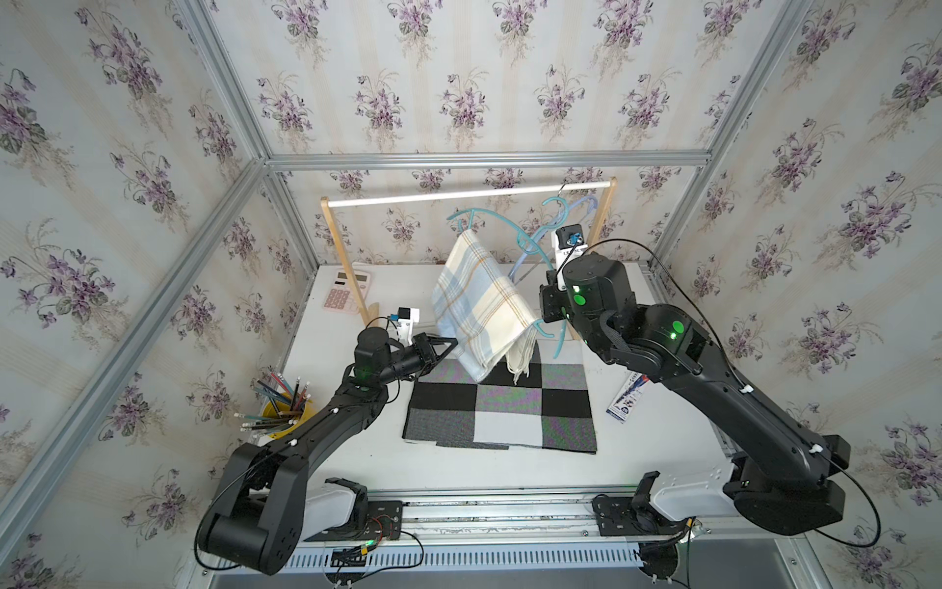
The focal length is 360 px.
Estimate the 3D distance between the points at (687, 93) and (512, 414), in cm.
89.2
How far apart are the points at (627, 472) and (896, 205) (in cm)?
69.5
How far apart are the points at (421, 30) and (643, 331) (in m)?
0.78
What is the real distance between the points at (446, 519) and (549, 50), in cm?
105.7
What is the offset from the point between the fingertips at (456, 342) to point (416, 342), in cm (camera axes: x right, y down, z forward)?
-7.6, -1.0, -7.9
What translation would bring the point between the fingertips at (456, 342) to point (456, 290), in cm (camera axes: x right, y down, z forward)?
0.2, -11.6, -1.5
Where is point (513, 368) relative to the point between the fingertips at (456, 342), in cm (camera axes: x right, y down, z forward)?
12.7, 5.6, -1.6
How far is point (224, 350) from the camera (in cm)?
84.1
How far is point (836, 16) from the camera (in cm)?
67.0
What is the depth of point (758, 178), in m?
0.85
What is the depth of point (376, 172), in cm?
103.3
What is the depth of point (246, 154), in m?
0.91
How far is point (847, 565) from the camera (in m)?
0.66
